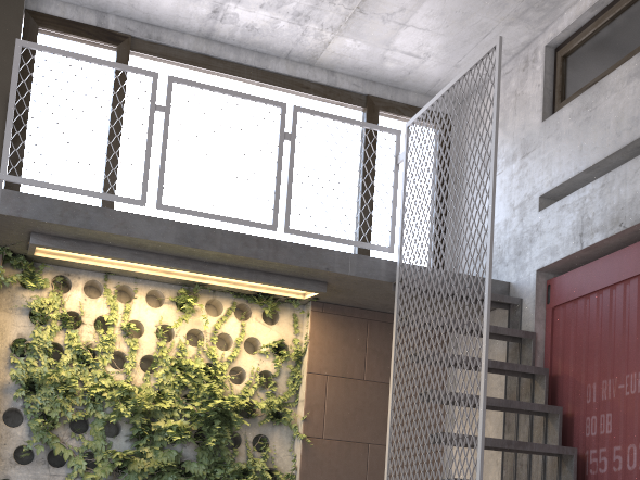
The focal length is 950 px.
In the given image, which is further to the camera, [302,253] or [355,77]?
[355,77]

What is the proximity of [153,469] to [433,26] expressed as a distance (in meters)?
3.94

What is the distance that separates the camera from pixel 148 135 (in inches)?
260

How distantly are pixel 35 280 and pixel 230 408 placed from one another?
168 centimetres

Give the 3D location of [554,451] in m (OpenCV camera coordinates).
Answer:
(1.51, 1.34, 5.94)

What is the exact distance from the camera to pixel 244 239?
6.63 metres

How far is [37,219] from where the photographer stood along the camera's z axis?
6.20 meters

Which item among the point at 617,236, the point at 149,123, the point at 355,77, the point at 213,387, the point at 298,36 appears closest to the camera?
the point at 617,236

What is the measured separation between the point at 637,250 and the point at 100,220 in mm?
3429

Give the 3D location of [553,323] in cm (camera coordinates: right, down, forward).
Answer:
(168, 59, 678)

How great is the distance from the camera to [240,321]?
7.50 metres

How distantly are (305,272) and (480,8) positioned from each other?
2.33 metres

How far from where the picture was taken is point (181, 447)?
7.06 m

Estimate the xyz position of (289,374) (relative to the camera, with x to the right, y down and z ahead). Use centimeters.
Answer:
(-25, 105, 752)

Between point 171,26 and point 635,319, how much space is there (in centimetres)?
429

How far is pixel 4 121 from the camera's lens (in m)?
7.21

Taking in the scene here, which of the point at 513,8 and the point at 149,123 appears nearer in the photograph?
the point at 149,123

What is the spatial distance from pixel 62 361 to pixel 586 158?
3957 millimetres

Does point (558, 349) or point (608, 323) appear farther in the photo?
point (558, 349)

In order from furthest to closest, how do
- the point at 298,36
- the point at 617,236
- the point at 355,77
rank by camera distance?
the point at 355,77, the point at 298,36, the point at 617,236

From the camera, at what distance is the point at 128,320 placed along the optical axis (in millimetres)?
7208

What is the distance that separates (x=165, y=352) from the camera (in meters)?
7.19

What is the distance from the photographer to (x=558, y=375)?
6586mm
